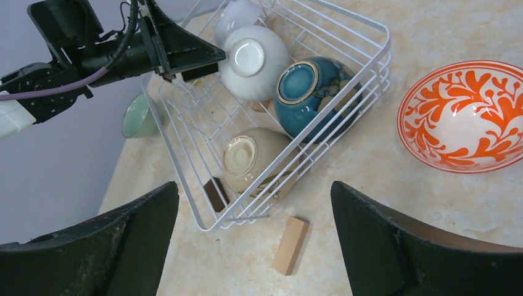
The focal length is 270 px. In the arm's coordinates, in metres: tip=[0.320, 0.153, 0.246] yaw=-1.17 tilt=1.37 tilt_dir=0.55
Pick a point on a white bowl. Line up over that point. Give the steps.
White bowl: pixel (472, 117)
Going straight down, the gripper lands at: (368, 236)
Gap right in the image ≈ 0.133 m
Gap up in the image ≈ 0.109 m
Image right, in the arm's axes = (cos(yaw), sin(yaw)) = (cos(-1.17), sin(-1.17)) = (0.390, -0.921)
Image up, in the arm's axes = (-sin(yaw), cos(yaw)) = (0.921, 0.390)
Move = gap right × image right + gap up × image up = 0.133 × (0.390, -0.921) + 0.109 × (0.921, 0.390) = (0.152, -0.080) m
New position = tip + move = (0.320, 0.153) + (0.152, -0.080) = (0.472, 0.073) m
Distance to move = √(0.152² + (-0.080)²) = 0.172 m
Already lined up (within 0.02 m)? 0.172 ≥ 0.02, so no
